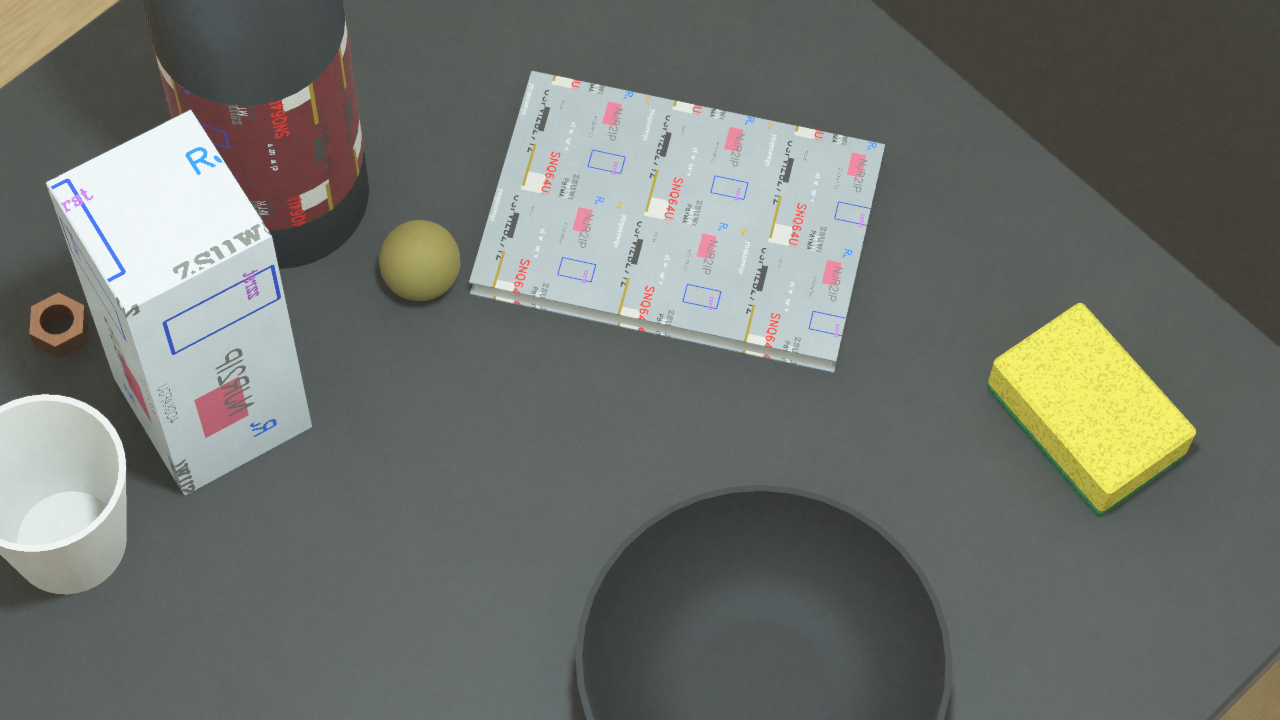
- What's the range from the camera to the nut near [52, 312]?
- about 4.5 ft
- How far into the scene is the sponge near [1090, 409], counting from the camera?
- about 4.4 ft
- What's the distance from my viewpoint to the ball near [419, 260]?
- about 4.4 ft
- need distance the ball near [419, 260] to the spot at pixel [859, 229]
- about 0.7 ft
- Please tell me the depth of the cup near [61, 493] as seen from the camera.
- about 4.4 ft
